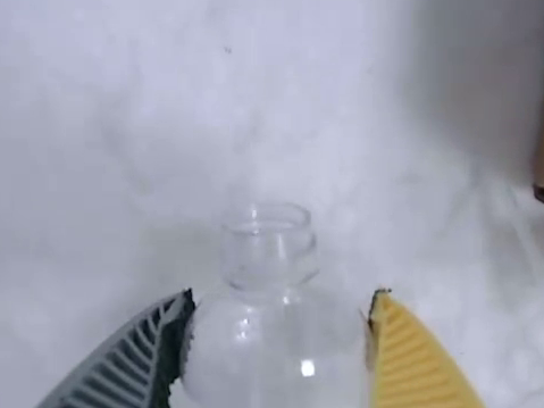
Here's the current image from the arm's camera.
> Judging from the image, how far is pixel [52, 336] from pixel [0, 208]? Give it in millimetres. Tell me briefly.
The distance from pixel [52, 336] to pixel [0, 208] is 37 millimeters.
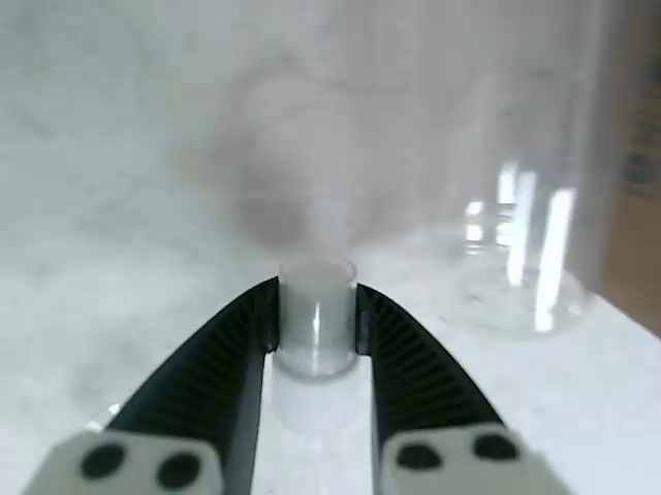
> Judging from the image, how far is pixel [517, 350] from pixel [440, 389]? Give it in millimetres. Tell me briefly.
The distance from pixel [517, 350] to pixel [440, 389] is 115 millimeters.
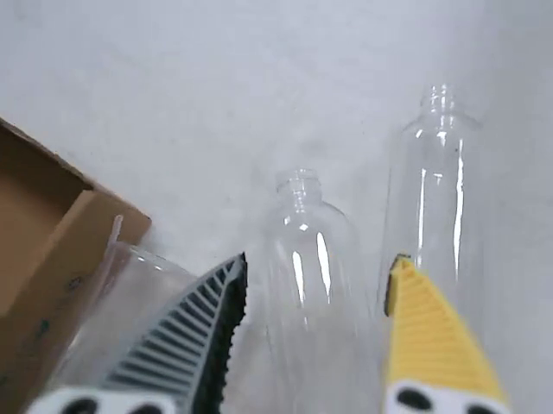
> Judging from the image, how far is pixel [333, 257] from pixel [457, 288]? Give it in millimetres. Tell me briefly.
The distance from pixel [333, 257] to pixel [457, 288] is 58 millimeters.
